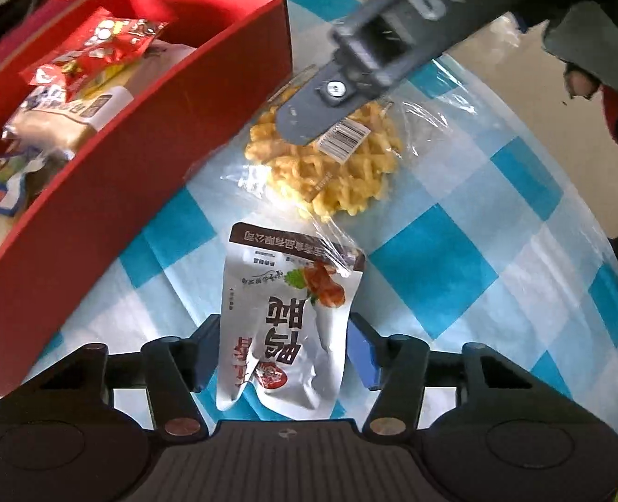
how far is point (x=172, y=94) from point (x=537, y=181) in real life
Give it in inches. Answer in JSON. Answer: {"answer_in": 8.6}
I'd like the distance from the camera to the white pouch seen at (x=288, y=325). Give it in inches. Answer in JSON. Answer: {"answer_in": 5.6}
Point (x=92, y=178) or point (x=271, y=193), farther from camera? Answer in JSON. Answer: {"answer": "point (x=271, y=193)"}
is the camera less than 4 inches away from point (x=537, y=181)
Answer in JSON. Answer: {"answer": false}
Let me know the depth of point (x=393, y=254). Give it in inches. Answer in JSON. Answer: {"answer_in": 6.6}
